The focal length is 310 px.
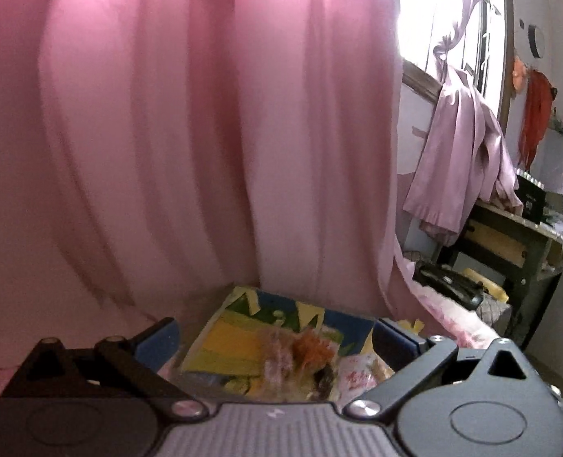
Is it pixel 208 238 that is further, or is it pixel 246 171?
pixel 208 238

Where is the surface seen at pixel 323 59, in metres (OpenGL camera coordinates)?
(0.071, 0.285, -0.448)

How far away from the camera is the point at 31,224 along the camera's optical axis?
33.9 cm

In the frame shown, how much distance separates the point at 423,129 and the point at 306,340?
65.2 cm

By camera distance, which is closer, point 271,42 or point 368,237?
point 271,42

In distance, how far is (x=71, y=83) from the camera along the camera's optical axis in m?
0.26

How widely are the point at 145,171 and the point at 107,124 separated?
0.290 feet

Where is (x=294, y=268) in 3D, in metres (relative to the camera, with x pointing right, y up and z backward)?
(0.022, -0.069, -0.524)

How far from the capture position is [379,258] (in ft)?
1.68

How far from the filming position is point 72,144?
298 mm

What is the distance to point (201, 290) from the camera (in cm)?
50.3

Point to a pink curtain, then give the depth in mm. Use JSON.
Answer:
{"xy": [193, 148], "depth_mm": 433}

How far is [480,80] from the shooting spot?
0.92 m

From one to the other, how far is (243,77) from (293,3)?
0.443ft

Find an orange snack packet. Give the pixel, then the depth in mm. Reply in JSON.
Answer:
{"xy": [311, 348], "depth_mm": 399}

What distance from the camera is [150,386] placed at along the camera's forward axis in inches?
2.58

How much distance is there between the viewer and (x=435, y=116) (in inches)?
28.85

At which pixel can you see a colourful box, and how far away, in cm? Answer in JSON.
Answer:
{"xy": [234, 343], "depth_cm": 43.1}

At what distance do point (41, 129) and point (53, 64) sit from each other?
10.1cm

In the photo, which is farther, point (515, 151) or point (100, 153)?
point (515, 151)
